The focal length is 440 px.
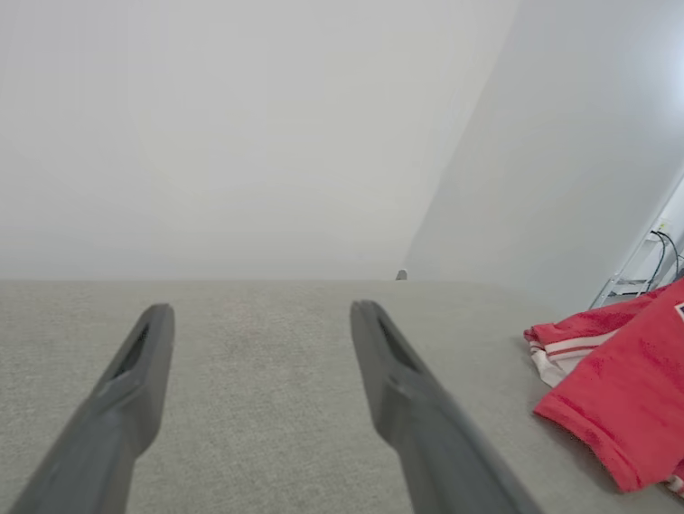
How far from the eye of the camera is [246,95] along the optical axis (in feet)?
1.531

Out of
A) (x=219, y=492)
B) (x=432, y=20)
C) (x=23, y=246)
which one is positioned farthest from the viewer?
(x=432, y=20)

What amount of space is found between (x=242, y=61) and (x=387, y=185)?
0.296 meters

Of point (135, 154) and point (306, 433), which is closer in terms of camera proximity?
point (306, 433)

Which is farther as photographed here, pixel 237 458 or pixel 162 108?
pixel 162 108

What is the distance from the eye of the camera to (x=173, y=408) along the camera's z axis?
22.9cm

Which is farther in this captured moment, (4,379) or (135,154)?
(135,154)

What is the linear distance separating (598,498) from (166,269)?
447mm

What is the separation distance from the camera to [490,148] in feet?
2.502

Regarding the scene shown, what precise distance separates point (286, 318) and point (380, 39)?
1.211ft

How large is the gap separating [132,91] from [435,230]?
54.7 centimetres

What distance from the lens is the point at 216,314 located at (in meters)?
0.322

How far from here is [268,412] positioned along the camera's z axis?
0.251 meters

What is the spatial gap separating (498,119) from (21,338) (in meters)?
0.717

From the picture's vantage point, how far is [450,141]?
697mm

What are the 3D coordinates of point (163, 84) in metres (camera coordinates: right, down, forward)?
(-0.175, -0.171, 0.408)

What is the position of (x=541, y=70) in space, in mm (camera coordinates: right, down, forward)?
(310, -294, 736)

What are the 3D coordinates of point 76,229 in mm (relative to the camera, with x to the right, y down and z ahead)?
(-279, -29, 426)

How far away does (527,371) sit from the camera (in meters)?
0.414

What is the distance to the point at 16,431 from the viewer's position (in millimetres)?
184

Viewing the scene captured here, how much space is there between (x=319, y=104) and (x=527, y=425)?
39.0 centimetres

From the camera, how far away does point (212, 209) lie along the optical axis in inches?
20.33

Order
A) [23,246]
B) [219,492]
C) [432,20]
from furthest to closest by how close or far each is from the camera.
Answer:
[432,20], [23,246], [219,492]
